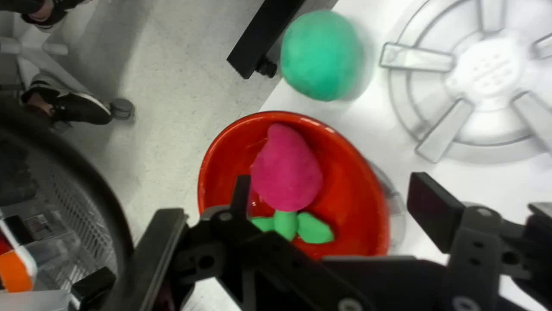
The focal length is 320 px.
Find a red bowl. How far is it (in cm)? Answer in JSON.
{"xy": [349, 206], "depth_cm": 27.3}
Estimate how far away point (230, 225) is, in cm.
11.4
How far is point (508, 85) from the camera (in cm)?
21.2
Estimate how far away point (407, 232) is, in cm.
27.6
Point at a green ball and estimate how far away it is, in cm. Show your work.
Location: (321, 58)
Edge pixels: (280, 55), (362, 55)
Span in the image = 362 - 280 = 82 px
Actual span ≈ 6.1 cm
Distance = focal length · actual span / span in the image = 320 · 6.1 / 82 = 23.8 cm
